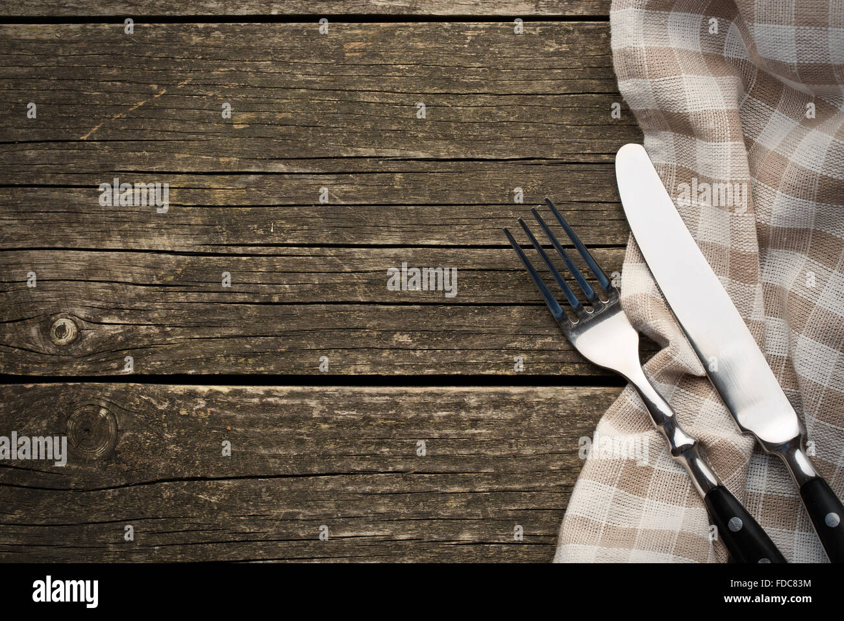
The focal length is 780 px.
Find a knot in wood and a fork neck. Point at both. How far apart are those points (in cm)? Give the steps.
Knot in wood: at (92, 432), depth: about 31.3 cm
Fork neck: at (674, 432), depth: about 28.7 cm
Offset across the image: about 22.6 cm
Depth offset = 31.3 - 28.7 = 2.6 cm
Distance = sqrt(offset across the image^2 + depth offset^2) = sqrt(22.6^2 + 2.6^2) = 22.7 cm
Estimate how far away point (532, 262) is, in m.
0.316
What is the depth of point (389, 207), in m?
0.318
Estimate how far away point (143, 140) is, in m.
0.324
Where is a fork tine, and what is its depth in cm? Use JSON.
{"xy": [582, 249], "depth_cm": 30.2}
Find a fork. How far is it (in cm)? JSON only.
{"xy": [623, 358], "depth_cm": 29.9}
